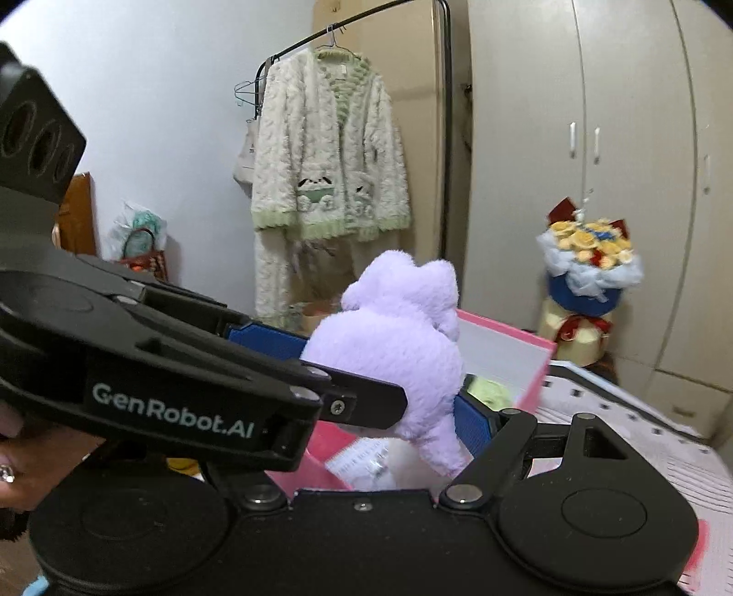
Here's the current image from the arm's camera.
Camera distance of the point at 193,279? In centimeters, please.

142.3 centimeters

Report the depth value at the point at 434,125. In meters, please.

1.072 meters

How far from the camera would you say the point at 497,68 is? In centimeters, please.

77.1 centimeters

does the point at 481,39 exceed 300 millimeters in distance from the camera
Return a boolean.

true

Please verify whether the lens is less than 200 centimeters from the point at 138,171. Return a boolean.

true

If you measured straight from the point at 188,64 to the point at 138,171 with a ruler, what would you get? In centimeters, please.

52.3 centimeters

